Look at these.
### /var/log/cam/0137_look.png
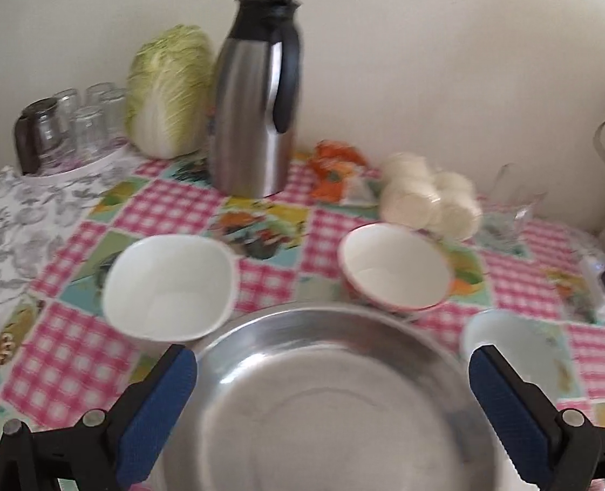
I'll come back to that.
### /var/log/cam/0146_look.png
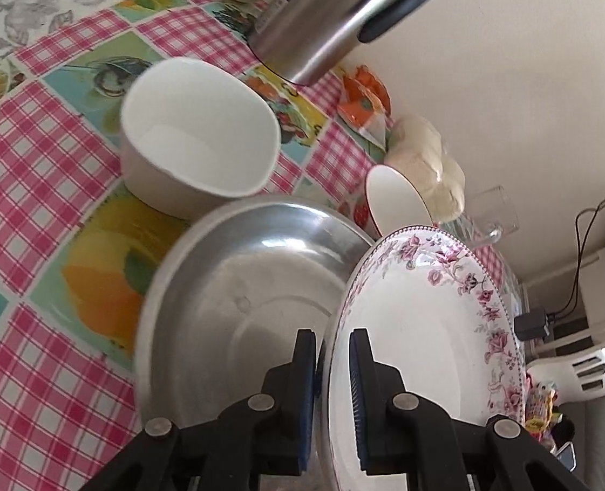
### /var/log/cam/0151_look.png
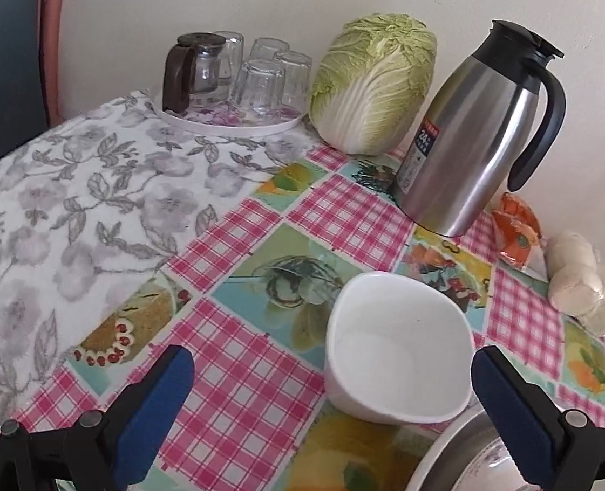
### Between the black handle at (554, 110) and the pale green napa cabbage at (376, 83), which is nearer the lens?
the black handle

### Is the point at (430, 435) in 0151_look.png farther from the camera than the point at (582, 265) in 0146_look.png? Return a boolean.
false

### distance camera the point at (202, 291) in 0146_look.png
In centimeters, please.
roughly 18.5 cm

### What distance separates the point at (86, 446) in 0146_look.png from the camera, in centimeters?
roughly 12.9 cm

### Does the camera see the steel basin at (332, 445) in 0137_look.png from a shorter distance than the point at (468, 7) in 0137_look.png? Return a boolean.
true

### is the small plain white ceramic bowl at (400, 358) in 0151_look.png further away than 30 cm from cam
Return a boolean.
false

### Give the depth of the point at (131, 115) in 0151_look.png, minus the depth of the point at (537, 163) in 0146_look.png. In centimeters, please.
-11.7 cm

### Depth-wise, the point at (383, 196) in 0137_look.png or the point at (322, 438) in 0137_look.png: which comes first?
the point at (322, 438) in 0137_look.png

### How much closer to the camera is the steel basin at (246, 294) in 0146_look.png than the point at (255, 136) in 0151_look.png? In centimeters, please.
24.5 cm

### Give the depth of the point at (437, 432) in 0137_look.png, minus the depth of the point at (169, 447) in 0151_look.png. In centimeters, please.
3.1 cm

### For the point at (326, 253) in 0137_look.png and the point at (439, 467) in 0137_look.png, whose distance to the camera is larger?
the point at (326, 253) in 0137_look.png

